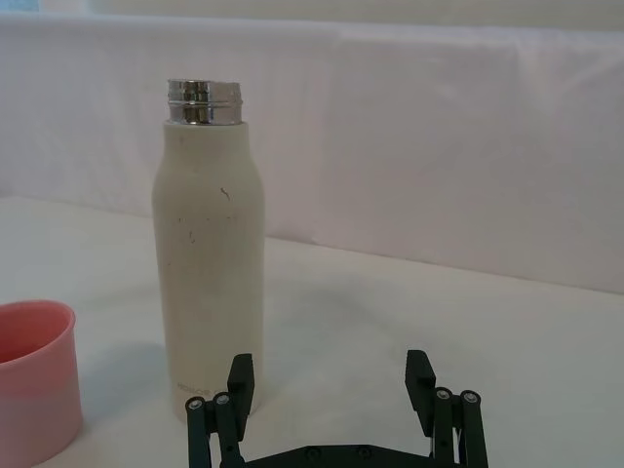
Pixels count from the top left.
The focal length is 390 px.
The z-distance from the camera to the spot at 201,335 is 0.24 m.
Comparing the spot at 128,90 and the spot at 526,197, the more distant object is the spot at 128,90.
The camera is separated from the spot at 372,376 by 0.32 m.
